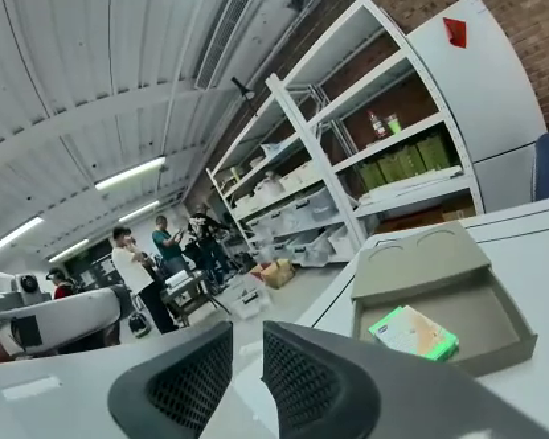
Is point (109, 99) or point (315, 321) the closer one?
point (315, 321)

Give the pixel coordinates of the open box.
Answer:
(491, 345)

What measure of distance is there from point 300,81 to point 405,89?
3.016 feet

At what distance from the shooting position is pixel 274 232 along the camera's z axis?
252.9 cm

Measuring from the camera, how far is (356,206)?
1.811 metres

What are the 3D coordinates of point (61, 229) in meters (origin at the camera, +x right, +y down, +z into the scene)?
(-5.021, 0.219, 3.190)

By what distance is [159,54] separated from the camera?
4.895ft

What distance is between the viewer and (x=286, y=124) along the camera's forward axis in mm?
2484

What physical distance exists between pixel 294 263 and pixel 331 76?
230.3cm

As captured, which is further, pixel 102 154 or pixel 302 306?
pixel 102 154

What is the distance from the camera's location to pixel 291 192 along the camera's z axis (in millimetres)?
2104

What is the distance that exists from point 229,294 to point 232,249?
85.61 inches

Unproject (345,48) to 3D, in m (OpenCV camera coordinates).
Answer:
(0.647, -1.442, 1.381)

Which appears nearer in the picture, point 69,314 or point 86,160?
point 69,314

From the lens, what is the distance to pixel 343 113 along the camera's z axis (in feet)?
5.886

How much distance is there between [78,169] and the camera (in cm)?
218.4

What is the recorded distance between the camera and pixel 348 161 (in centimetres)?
153.2

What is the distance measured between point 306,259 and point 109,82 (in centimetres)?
282.5
